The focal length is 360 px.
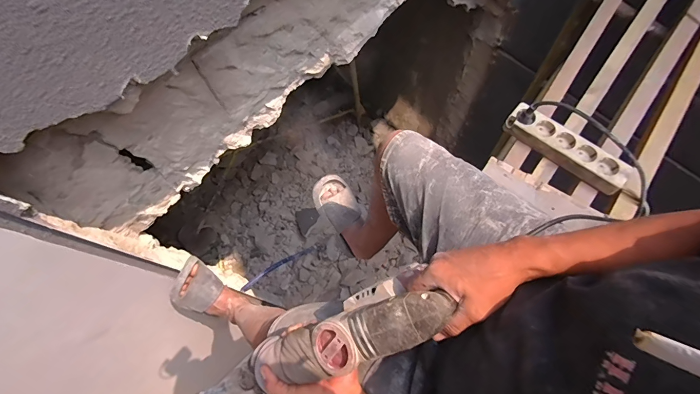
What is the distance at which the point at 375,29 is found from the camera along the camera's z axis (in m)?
1.028

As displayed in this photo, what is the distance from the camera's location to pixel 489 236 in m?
0.545

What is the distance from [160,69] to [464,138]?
208.3 centimetres

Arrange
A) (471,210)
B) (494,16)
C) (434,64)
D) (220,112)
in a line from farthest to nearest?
(434,64) → (494,16) → (220,112) → (471,210)

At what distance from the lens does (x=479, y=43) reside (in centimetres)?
171.0

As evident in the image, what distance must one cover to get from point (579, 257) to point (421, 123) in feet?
7.934

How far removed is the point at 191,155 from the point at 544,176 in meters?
0.784

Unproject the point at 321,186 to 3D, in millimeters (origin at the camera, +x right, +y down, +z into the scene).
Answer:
(-79, -28, 984)

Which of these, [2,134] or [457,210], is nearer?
[2,134]

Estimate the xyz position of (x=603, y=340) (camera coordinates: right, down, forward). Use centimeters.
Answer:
(18.6, 10.5, 26.2)

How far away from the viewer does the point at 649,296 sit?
0.827ft

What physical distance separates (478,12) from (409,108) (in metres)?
1.053

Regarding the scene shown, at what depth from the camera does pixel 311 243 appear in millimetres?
2482

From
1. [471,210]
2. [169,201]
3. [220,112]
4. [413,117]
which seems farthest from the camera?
[413,117]

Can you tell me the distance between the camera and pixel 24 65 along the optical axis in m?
0.390

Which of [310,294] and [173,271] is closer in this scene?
[173,271]

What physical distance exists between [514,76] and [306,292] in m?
1.739

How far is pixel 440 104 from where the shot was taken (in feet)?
8.187

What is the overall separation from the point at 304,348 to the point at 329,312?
143 mm

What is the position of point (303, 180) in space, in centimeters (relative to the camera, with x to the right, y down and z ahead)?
(-36.2, -12.6, 277.7)

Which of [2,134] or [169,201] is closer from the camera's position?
[2,134]

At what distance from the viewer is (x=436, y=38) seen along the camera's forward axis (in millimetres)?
2031

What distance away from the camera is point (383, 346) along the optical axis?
0.423m
